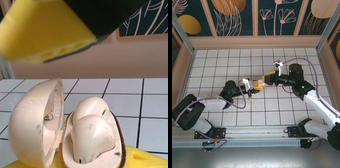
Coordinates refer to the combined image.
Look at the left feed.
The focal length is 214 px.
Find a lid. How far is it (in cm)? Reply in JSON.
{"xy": [35, 122], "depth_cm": 6.1}
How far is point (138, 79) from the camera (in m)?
0.619
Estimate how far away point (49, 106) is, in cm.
7.7
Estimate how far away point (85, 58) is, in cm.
72.1
